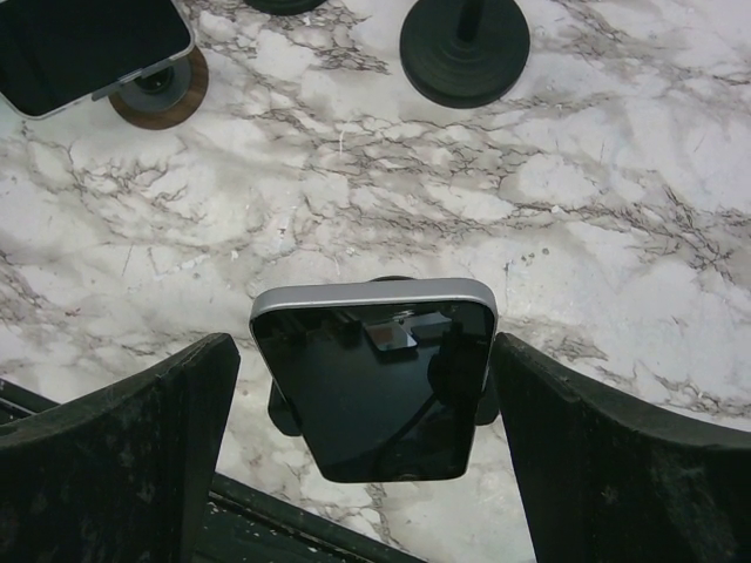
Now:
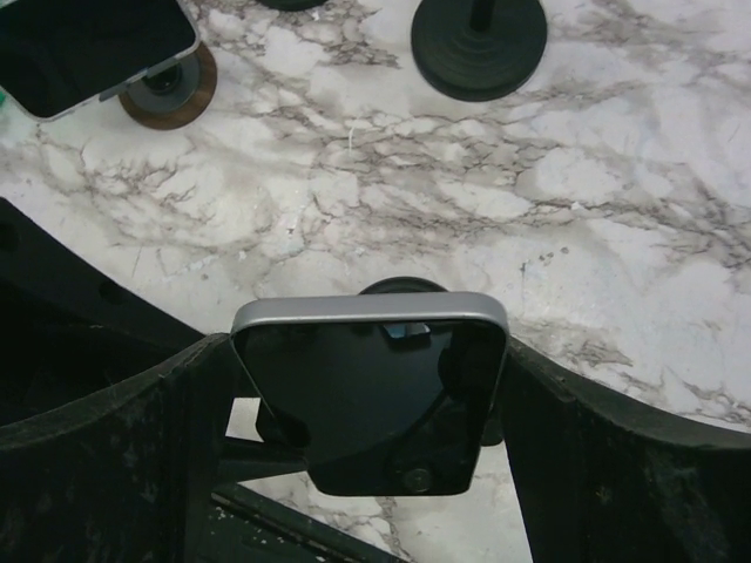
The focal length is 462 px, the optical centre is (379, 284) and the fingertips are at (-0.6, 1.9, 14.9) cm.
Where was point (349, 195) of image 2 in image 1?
[339, 196]
